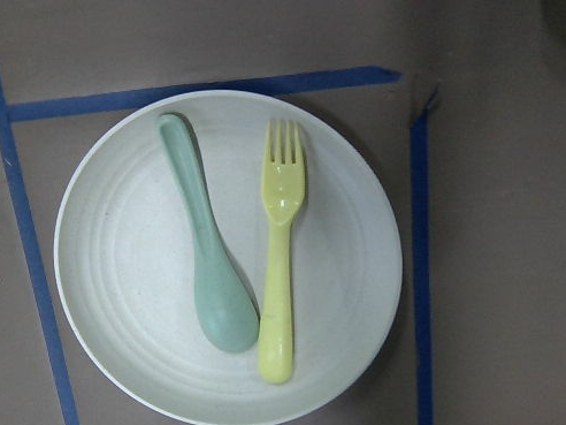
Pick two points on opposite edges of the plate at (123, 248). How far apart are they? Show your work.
Actual size ≈ 20.4 cm
Opposite edges: (54, 259), (400, 259)
Apparent size = 400 - 54 = 346 px
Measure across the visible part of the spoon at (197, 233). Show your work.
Actual size ≈ 14.9 cm
Opposite edges: (157, 122), (240, 352)
Apparent size = √((240 - 157)² + (352 - 122)²) = 245 px
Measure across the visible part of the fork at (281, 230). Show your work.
Actual size ≈ 16.0 cm
Opposite edges: (279, 383), (284, 121)
Apparent size = √((284 - 279)² + (383 - 121)²) = 262 px
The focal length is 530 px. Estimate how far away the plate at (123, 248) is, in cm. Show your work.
Distance from the camera = focal length · actual size / apparent size = 530 · 20.4 / 346 = 31.2 cm
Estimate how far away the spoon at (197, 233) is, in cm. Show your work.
Distance from the camera = focal length · actual size / apparent size = 530 · 14.9 / 245 = 32.2 cm
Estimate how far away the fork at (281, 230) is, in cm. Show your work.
Distance from the camera = focal length · actual size / apparent size = 530 · 16.0 / 262 = 32.4 cm
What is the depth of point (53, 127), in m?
0.312
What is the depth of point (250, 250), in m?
0.331
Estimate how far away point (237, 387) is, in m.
0.352
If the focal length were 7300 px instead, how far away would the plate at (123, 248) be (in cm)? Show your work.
Distance from the camera = focal length · actual size / apparent size = 7300 · 20.4 / 346 = 430.4 cm
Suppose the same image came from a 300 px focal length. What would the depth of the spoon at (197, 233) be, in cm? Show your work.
Distance from the camera = focal length · actual size / apparent size = 300 · 14.9 / 245 = 18.2 cm
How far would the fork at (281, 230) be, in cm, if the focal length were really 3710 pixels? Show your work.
Distance from the camera = focal length · actual size / apparent size = 3710 · 16.0 / 262 = 226.6 cm
